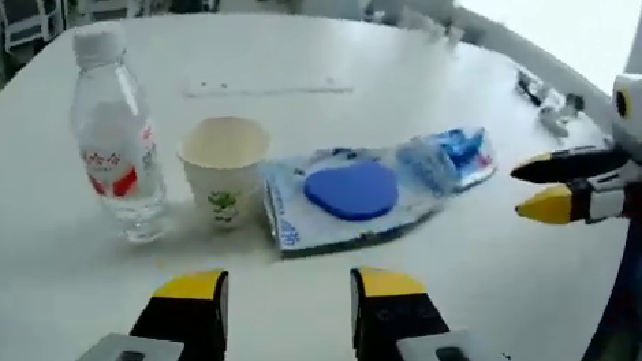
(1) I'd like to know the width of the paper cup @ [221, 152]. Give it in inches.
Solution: ~2.3 inches
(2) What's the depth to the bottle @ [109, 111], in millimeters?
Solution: ~156 millimeters
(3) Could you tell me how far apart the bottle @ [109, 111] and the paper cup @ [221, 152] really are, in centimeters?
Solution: ~11.4 centimeters
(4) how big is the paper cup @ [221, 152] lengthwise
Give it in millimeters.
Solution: ~95 millimeters
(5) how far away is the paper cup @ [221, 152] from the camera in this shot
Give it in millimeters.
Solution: ~252 millimeters
